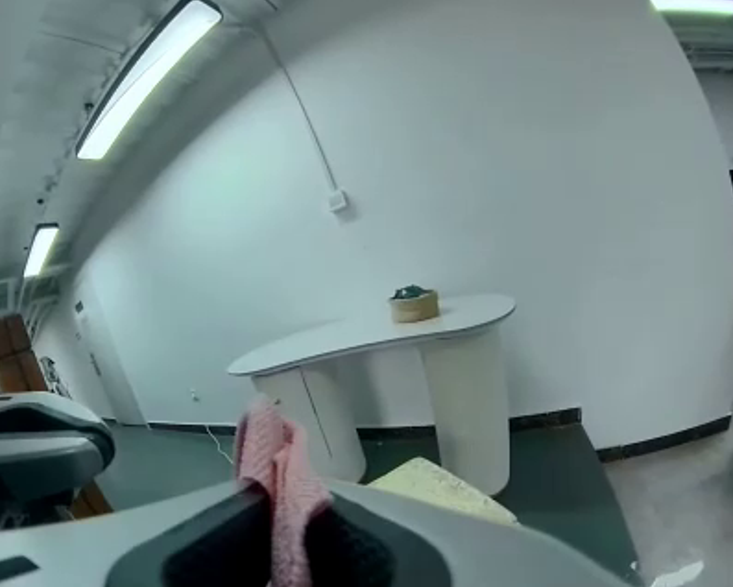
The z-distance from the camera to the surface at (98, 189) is 1.84 metres.
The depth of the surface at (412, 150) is 1.27 metres.
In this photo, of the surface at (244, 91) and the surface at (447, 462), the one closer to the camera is the surface at (447, 462).
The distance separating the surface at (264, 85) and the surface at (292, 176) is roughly 0.60 metres.
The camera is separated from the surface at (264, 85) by 1.37 metres.
